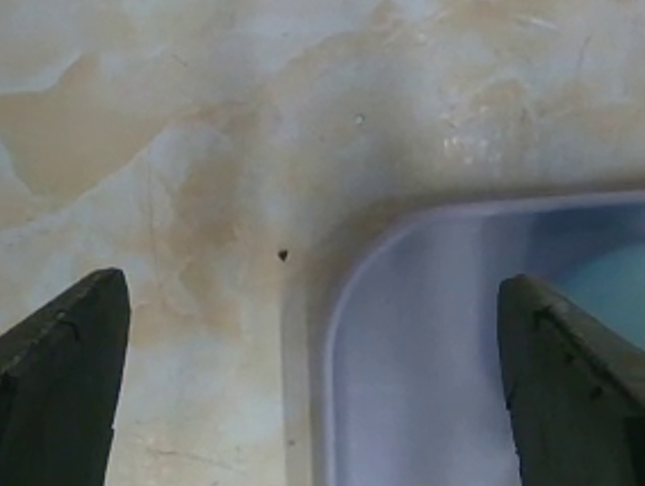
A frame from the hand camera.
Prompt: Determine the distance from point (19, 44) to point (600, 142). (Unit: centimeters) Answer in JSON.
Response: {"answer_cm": 14.4}

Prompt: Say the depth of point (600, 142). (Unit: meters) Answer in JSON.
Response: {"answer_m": 0.228}

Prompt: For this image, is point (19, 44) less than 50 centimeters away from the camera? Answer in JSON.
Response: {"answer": true}

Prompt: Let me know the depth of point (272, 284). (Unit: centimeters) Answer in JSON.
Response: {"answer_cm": 21.6}

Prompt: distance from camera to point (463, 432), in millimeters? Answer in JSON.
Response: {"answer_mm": 232}

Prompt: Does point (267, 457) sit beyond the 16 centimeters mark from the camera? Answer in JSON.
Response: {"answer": true}

